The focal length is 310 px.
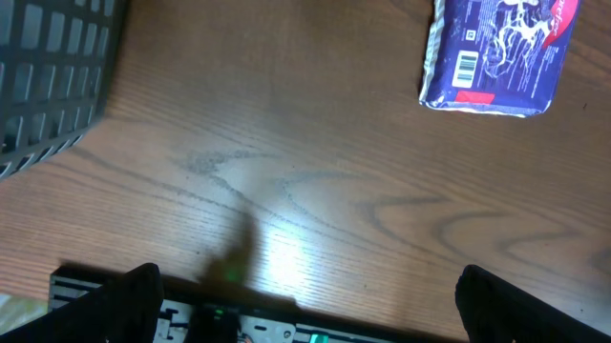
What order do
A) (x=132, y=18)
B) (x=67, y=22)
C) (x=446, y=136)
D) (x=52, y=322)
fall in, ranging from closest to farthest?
(x=52, y=322) → (x=67, y=22) → (x=132, y=18) → (x=446, y=136)

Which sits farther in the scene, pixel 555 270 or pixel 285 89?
pixel 555 270

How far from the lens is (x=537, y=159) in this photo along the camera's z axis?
386mm

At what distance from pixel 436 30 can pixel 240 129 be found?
0.775ft

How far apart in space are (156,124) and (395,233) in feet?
1.039

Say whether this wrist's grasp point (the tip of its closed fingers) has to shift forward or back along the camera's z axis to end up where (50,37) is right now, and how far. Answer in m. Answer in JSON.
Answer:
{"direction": "forward", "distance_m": 0.112}

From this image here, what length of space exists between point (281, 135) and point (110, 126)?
0.619 feet

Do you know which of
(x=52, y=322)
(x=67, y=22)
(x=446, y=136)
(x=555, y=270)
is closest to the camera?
(x=52, y=322)

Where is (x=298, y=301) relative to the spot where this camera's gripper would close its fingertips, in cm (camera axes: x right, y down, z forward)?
(-1.1, 14.0, 32.0)

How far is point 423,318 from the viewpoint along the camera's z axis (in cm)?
43.9

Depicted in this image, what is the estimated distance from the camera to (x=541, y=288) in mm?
440

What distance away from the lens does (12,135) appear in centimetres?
20.4

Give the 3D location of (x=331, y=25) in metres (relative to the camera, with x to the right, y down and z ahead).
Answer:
(0.026, -0.157, 0.328)

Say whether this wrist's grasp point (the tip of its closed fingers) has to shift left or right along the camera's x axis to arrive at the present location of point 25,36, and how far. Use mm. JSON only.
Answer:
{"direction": "left", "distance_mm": 170}

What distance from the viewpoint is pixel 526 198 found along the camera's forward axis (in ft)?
1.311

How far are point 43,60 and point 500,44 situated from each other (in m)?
0.382

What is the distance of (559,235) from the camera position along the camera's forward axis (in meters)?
0.418

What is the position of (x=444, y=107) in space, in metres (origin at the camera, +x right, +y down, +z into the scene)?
(0.145, -0.069, 0.326)

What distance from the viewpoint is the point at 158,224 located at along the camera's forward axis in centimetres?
37.3

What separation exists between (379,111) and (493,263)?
0.269 meters

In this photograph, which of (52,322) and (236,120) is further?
(236,120)

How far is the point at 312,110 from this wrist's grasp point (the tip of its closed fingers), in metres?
0.276

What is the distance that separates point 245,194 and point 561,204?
1.351 ft

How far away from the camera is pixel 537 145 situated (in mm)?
381

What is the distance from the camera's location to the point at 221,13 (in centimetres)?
31.8

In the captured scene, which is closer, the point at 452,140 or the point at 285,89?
the point at 285,89

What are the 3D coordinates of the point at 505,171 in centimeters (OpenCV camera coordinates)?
(24.9, -0.2, 38.7)
